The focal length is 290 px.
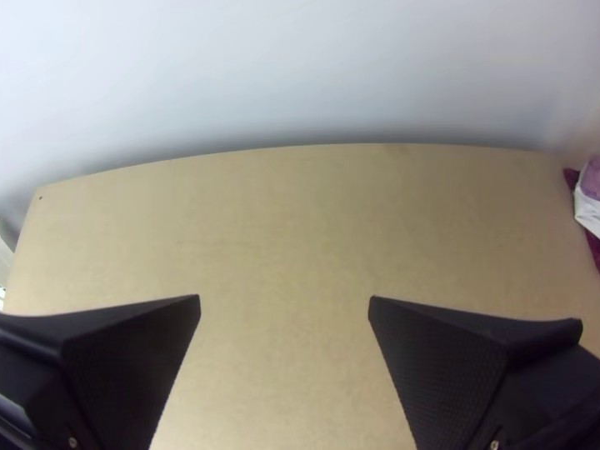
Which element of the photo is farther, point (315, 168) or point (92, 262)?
point (315, 168)

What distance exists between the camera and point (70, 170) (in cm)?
43.9

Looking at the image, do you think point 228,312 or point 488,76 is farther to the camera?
point 488,76

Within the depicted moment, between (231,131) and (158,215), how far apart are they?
0.709ft

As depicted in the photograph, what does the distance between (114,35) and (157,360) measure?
0.43m

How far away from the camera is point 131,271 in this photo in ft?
0.91

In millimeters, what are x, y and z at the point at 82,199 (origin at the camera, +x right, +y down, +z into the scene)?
(-308, -38, 325)

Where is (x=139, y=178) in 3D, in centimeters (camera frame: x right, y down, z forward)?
(-22.2, -6.6, 35.2)

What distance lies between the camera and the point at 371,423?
213 mm

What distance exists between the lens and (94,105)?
0.35m

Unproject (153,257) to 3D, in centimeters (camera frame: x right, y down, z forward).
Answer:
(-16.2, 3.6, 28.9)

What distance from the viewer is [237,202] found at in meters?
0.34

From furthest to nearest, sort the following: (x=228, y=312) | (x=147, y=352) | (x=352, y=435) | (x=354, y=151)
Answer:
(x=354, y=151) > (x=228, y=312) > (x=352, y=435) > (x=147, y=352)

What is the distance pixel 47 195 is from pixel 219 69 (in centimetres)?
34.1

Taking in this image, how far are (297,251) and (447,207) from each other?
22.5 cm

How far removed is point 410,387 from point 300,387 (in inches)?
7.48

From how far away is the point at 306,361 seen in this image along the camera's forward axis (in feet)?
0.80

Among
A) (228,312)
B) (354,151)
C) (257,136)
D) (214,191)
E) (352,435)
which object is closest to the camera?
(352,435)

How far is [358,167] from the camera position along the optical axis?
392 millimetres

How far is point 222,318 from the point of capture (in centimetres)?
26.1

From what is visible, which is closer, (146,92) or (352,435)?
(352,435)

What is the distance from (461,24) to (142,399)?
0.58m

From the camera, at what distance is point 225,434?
19.8cm
